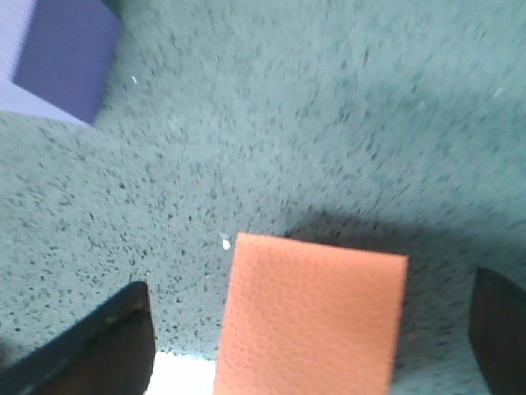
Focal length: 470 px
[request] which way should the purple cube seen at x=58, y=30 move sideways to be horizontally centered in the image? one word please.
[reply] right
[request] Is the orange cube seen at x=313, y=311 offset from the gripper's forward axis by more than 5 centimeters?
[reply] no
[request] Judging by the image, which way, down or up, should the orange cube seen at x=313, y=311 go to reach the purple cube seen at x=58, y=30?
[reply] up
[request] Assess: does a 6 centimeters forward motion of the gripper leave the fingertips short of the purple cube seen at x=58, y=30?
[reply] yes
